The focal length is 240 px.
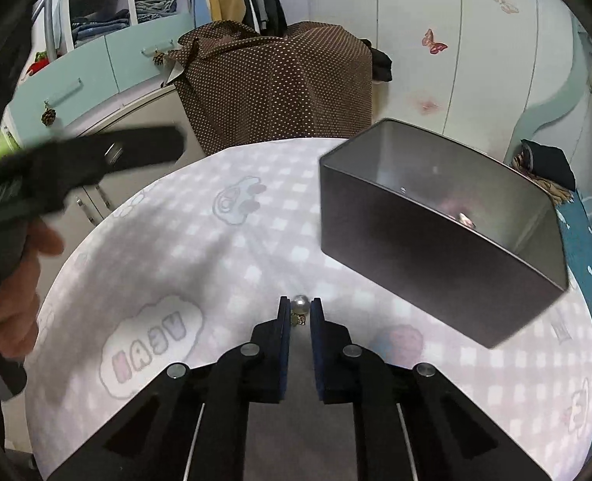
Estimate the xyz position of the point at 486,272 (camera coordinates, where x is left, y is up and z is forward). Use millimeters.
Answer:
(-83, -13, 79)

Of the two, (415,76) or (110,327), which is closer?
(110,327)

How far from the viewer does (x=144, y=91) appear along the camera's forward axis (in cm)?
58.7

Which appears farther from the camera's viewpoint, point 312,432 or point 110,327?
point 110,327

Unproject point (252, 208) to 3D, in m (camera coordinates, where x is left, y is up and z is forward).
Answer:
(0.037, 0.027, 0.201)

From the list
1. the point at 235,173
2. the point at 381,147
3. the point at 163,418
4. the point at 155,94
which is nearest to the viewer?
the point at 163,418

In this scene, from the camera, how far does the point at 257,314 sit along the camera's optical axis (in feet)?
0.446

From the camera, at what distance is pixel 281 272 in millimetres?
154

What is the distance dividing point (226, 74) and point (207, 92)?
0.109 meters

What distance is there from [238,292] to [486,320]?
148 millimetres

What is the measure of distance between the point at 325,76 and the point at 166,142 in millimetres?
609

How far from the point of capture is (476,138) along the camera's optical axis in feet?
2.851

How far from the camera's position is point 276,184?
0.220 metres

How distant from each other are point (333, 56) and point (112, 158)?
0.675m

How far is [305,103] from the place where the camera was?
491 millimetres

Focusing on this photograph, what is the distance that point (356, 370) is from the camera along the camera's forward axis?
6.6 centimetres

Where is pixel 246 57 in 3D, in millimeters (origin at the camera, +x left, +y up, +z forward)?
(126, 467, 468)

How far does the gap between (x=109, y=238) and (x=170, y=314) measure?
0.458 ft

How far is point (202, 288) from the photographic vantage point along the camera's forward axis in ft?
0.495

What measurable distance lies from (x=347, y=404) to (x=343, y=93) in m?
0.755

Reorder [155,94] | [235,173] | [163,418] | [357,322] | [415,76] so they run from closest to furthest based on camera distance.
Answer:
[163,418], [357,322], [235,173], [155,94], [415,76]

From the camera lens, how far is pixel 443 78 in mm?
769

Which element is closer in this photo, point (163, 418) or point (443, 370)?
point (163, 418)
